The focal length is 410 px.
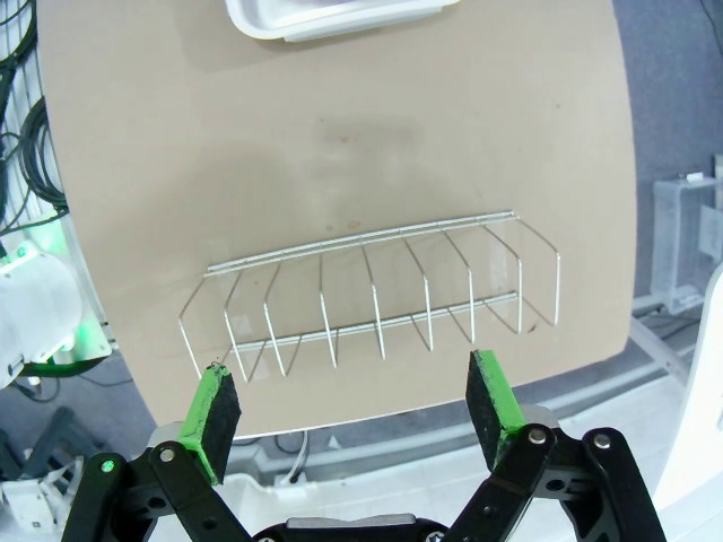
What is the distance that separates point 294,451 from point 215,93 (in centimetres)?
153.1

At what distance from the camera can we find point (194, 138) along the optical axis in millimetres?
336

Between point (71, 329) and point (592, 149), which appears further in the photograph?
point (71, 329)

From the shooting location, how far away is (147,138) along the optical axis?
0.332 metres

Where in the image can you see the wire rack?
[373, 294]

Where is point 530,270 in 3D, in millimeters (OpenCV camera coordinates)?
(174, -10, 400)

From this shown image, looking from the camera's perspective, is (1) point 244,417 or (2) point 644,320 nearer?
(1) point 244,417

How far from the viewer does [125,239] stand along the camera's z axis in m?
0.364

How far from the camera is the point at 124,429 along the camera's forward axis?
1.513 metres

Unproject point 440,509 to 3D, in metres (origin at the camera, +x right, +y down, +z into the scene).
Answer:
(0.284, 0.827, 1.305)

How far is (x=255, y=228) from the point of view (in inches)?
14.51

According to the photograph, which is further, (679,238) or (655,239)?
(655,239)

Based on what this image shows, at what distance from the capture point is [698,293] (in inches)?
52.64

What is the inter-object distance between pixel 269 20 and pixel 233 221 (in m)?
0.187

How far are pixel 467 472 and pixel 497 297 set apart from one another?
1.294 m

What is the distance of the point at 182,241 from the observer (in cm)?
36.8

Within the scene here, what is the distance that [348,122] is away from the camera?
341 millimetres

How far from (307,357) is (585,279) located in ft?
1.028
